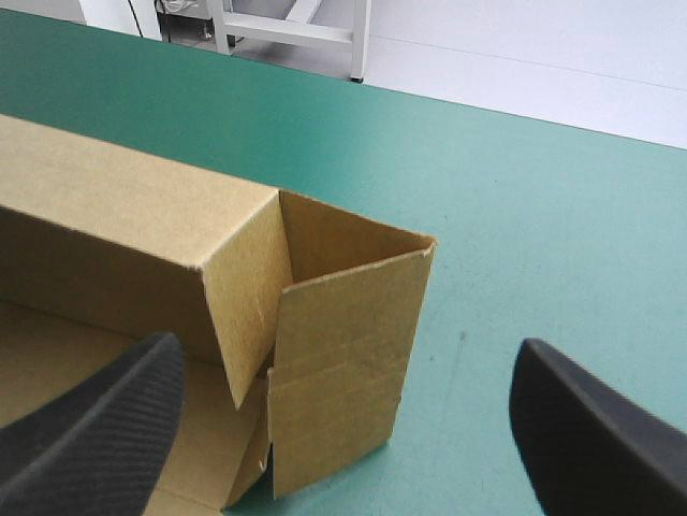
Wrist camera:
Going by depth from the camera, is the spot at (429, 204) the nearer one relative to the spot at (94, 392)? No
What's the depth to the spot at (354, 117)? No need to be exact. 69 centimeters
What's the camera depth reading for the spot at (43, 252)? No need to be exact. 35 centimeters
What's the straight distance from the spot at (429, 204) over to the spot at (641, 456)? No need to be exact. 52 centimeters
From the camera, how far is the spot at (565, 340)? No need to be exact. 48 centimeters
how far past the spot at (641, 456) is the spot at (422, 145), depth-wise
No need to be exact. 58 centimeters
